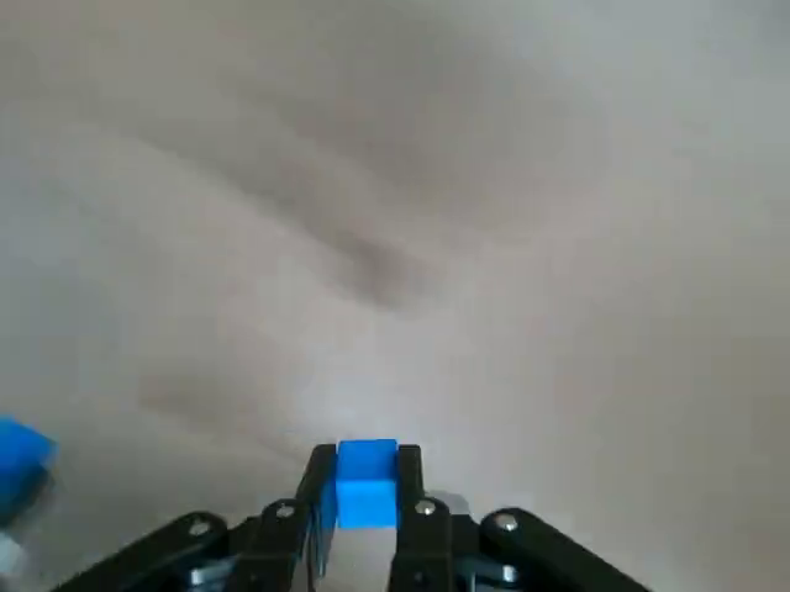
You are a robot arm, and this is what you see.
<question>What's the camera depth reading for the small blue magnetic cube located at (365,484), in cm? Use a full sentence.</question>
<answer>The camera's distance to the small blue magnetic cube located at (365,484) comes out to 12.7 centimetres.</answer>
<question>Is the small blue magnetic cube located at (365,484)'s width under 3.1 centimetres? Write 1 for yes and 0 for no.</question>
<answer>1</answer>
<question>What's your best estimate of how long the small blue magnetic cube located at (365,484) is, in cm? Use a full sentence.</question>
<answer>Tip to tip, the small blue magnetic cube located at (365,484) measures about 2.4 centimetres.</answer>
